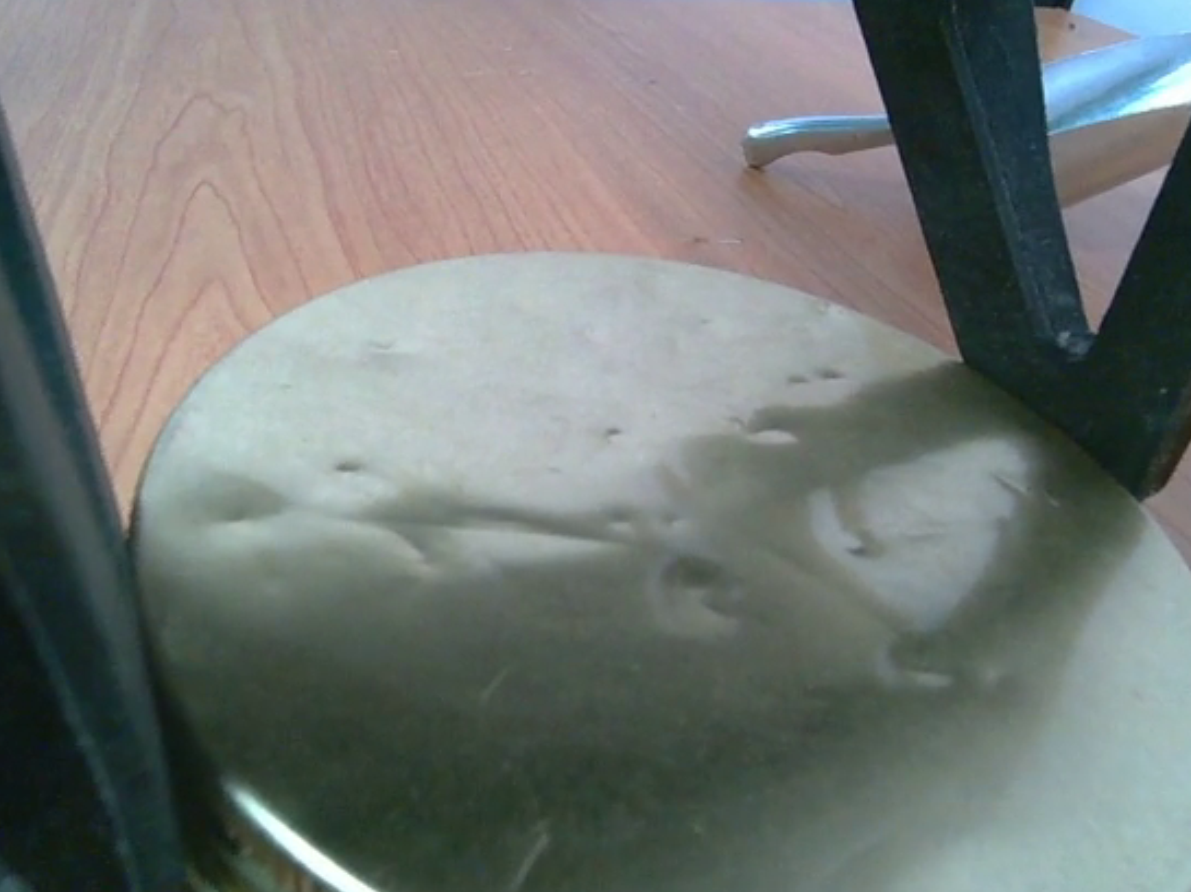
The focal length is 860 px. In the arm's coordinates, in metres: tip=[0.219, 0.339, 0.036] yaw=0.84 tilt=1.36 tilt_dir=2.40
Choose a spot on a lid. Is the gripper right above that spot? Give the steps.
Lid: at (637, 628)
Going straight down, the gripper lands at: (635, 772)
Offset right in the image: about -0.004 m
Offset up in the image: about -0.017 m (measured parallel to the ground, though from here the point appears above the landing spot)
Image right, in the arm's axes = (cos(yaw), sin(yaw)) = (cos(0.84), sin(0.84)) = (0.667, 0.745)
Image up, in the arm's axes = (-sin(yaw), cos(yaw)) = (-0.745, 0.667)
Move = offset right * image right + offset up * image up = -0.004 * (0.667, 0.745) + (-0.017) * (-0.745, 0.667) = (0.010, -0.014) m
New position = tip + move = (0.219, 0.339) + (0.010, -0.014) = (0.229, 0.325) m
Distance to move = sqrt(0.010^2 + (-0.014)^2) = 0.017 m
Lined up (within 0.02 m)? 0.017 < 0.02, so yes
